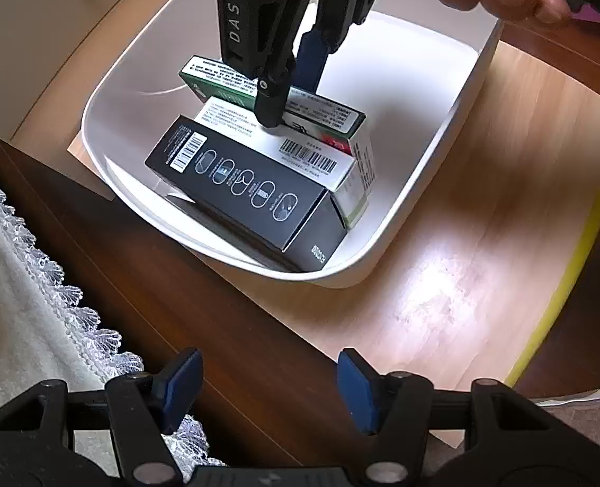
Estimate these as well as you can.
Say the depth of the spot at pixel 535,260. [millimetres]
Close to 248 millimeters.

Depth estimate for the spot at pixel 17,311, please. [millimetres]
Approximately 334 millimeters.

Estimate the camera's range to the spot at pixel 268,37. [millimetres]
The spot at pixel 268,37 sits about 151 millimeters away.

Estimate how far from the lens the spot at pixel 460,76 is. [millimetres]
The depth is 294 millimeters.

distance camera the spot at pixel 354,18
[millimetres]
Around 199 millimeters.

